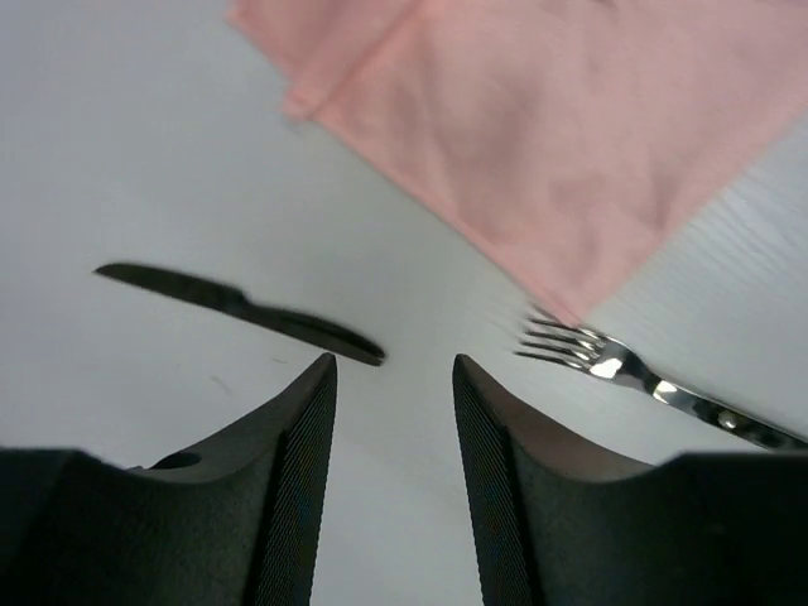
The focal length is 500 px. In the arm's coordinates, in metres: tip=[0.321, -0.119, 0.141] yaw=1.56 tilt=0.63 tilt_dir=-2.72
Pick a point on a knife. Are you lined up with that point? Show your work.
Knife: pixel (220, 297)
Where the gripper would land if lowered vertically: (466, 269)
Gap right in the image ≈ -0.156 m
Gap up in the image ≈ -0.030 m
Image right, in the arm's axes = (cos(yaw), sin(yaw)) = (cos(1.56), sin(1.56)) = (0.011, 1.000)
Image up, in the arm's axes = (-sin(yaw), cos(yaw)) = (-1.000, 0.011)
Move = gap right * image right + gap up * image up = -0.156 * (0.011, 1.000) + (-0.030) * (-1.000, 0.011) = (0.028, -0.156) m
Goal = tip + move = (0.321, -0.119) + (0.028, -0.156) = (0.349, -0.275) m
Distance to move = sqrt(0.028^2 + (-0.156)^2) = 0.158 m
Lined up (within 0.02 m)? 0.158 >= 0.02, so no
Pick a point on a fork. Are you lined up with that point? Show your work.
Fork: pixel (590, 352)
Where the gripper would land if lowered vertically: (466, 269)
Gap right in the image ≈ 0.067 m
Gap up in the image ≈ -0.041 m
Image right, in the arm's axes = (cos(yaw), sin(yaw)) = (cos(1.56), sin(1.56)) = (0.011, 1.000)
Image up, in the arm's axes = (-sin(yaw), cos(yaw)) = (-1.000, 0.011)
Move = gap right * image right + gap up * image up = 0.067 * (0.011, 1.000) + (-0.041) * (-1.000, 0.011) = (0.042, 0.067) m
Goal = tip + move = (0.321, -0.119) + (0.042, 0.067) = (0.363, -0.052) m
Distance to move = sqrt(0.042^2 + 0.067^2) = 0.079 m
Lined up (within 0.02 m)? 0.079 >= 0.02, so no
